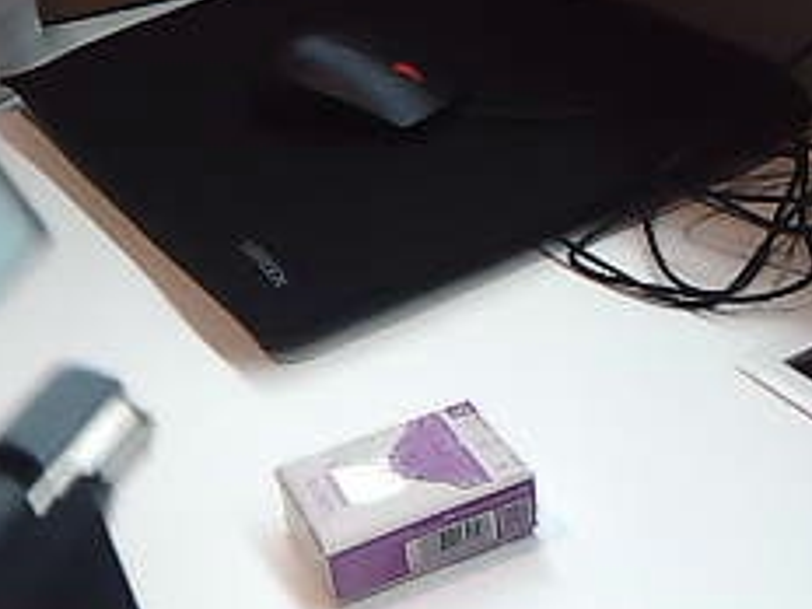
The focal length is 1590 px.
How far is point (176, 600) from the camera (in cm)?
54.5
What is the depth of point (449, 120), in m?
0.744
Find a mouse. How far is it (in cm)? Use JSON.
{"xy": [334, 71], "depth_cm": 75.0}
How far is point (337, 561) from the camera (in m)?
0.512
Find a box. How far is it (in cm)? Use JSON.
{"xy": [421, 495], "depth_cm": 52.0}
